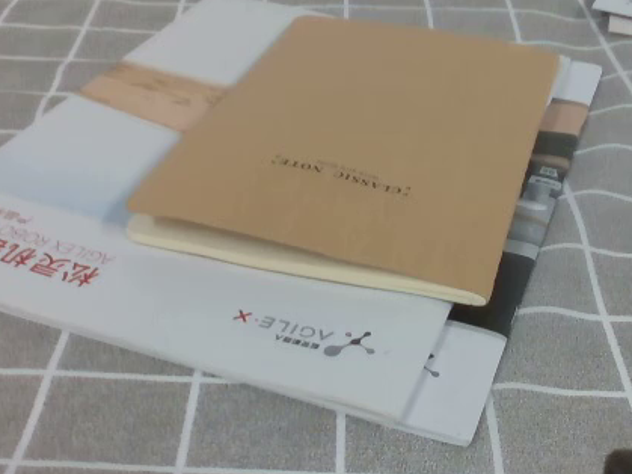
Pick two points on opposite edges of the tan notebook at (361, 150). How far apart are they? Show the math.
True size ≈ 14.3 cm
Edges: (196, 122), (523, 179)
Apparent size = √((523 - 196)² + (179 - 122)²) = 332 px
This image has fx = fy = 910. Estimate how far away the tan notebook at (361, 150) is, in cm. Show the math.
Distance from the camera = focal length · true size / apparent size = 910 · 14.3 / 332 = 39.2 cm
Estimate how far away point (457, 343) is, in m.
0.31
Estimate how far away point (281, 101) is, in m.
0.42
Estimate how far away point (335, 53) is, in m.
0.47
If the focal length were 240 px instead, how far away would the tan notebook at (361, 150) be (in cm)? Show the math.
Distance from the camera = focal length · true size / apparent size = 240 · 14.3 / 332 = 10.3 cm
